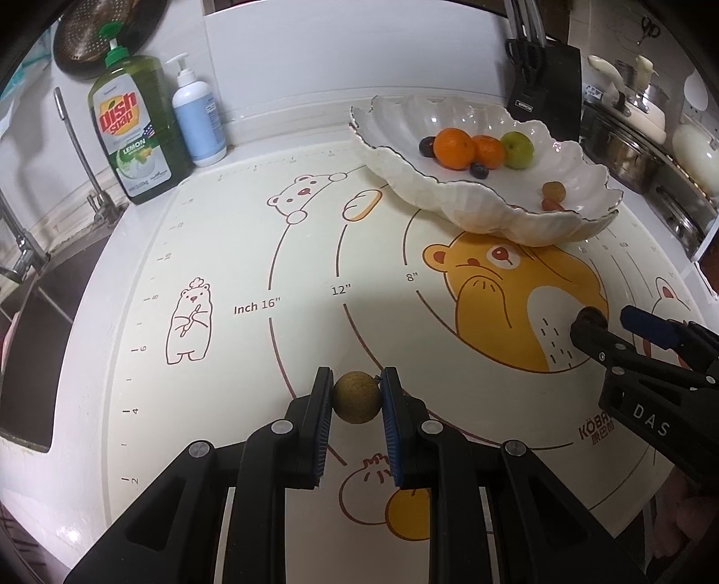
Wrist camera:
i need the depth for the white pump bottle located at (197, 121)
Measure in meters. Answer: 0.268 m
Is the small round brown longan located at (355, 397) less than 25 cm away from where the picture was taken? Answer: yes
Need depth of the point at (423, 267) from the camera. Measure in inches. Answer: 7.6 in
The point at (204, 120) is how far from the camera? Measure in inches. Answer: 10.8 in
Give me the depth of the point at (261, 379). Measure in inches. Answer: 5.9 in
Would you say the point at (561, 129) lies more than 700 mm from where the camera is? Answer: no
